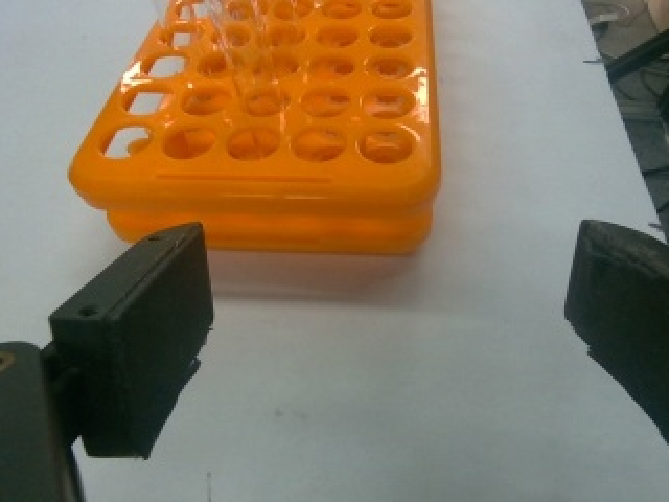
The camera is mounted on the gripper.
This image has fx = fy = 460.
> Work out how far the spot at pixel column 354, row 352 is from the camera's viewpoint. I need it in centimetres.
16.0
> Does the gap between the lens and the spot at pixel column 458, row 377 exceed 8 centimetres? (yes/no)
Yes
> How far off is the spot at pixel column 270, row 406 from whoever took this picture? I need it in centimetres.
15.1
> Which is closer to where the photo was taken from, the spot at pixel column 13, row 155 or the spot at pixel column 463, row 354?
spot at pixel column 463, row 354
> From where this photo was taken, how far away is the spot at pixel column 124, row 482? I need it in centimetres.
14.0
